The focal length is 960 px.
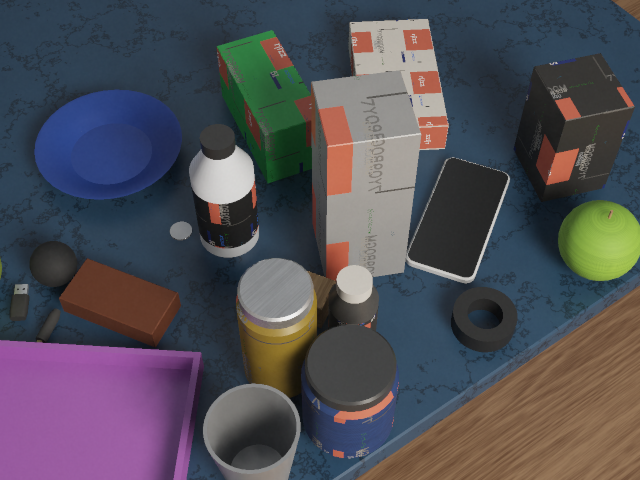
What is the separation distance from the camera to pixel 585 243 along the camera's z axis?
2.804 ft

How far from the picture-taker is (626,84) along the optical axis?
3.451 ft

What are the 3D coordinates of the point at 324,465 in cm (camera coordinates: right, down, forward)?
(0.4, 18.7, 79.3)

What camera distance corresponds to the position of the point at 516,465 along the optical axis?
1587 mm

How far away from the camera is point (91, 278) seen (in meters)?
0.87

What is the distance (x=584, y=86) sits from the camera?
2.900ft

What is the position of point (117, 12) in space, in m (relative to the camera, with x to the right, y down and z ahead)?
(-0.238, -0.267, 1.121)

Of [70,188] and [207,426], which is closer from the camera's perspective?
[207,426]

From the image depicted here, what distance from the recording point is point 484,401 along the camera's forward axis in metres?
1.66

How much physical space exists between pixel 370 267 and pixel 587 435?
89.0 cm

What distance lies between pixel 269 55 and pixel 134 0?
0.25m

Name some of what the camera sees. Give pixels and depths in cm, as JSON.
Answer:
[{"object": "cup", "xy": [252, 433], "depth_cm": 78.6}, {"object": "box", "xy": [268, 104], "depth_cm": 93.4}]

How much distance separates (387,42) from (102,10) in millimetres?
345

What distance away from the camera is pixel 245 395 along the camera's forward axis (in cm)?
74.6

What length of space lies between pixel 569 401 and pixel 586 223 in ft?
2.86

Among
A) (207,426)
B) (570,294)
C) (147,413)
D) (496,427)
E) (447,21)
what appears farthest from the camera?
(496,427)

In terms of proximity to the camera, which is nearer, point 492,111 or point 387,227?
point 387,227

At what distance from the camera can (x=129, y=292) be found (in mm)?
864
